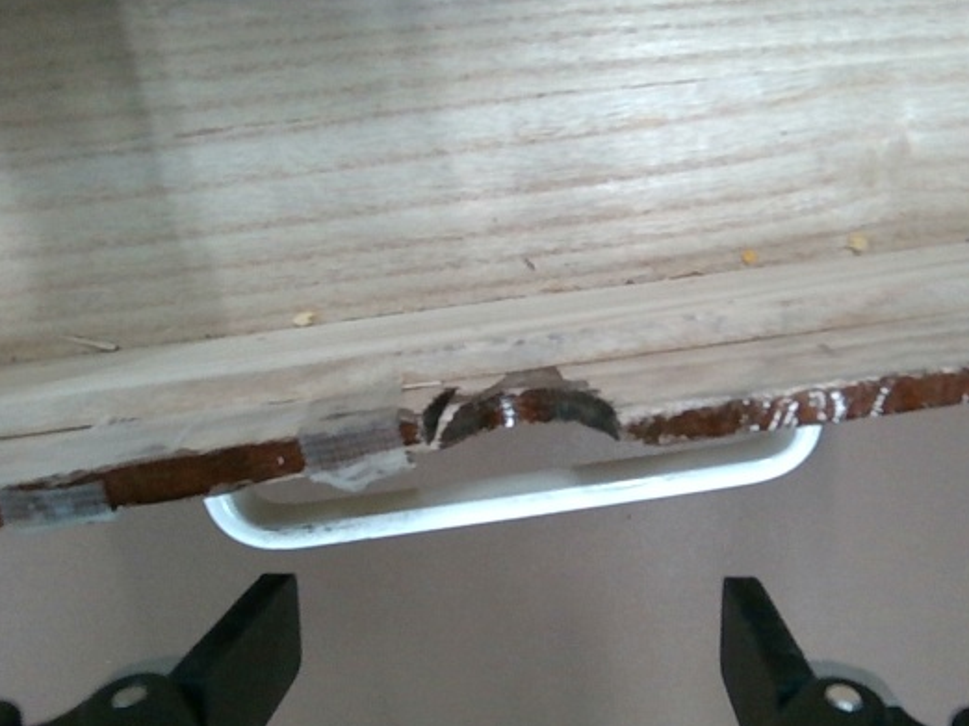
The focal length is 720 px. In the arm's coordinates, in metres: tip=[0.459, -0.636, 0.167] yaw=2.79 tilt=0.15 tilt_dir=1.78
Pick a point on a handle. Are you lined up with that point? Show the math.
Handle: pixel (513, 494)
Spot straight below the gripper: (506, 502)
Error right in the image: about 0.001 m
Error up in the image: about 0.014 m
Image right, in the arm's axes = (cos(yaw), sin(yaw)) = (cos(2.79), sin(2.79)) = (-0.939, 0.344)
Image up, in the arm's axes = (-sin(yaw), cos(yaw)) = (-0.344, -0.939)
Move = error right * image right + error up * image up = 0.001 * (-0.939, 0.344) + 0.014 * (-0.344, -0.939) = (-0.006, -0.013) m
Goal = tip + move = (0.459, -0.636) + (-0.006, -0.013) = (0.453, -0.649) m
Length of the move = sqrt((-0.006)^2 + (-0.013)^2) = 0.014 m
Lined up (within 0.02 m)? 0.014 < 0.02, so yes
